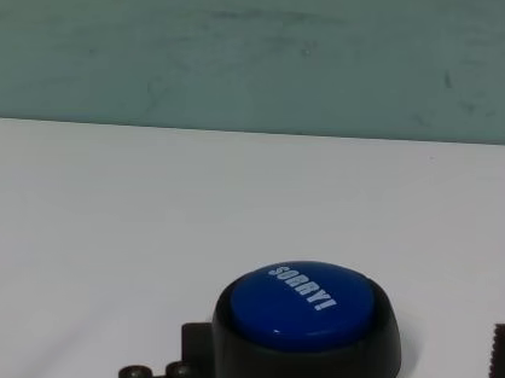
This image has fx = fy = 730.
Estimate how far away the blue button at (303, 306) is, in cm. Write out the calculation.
Real size ≈ 6.1 cm
Edge pixels: (231, 306), (373, 306)
Size in the image = 373 - 231 = 142 px
Distance = focal length · real size / size in the image = 730 · 6.1 / 142 = 31.4 cm
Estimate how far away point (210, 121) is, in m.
0.67
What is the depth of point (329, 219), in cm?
48.8
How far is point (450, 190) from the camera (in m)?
0.51
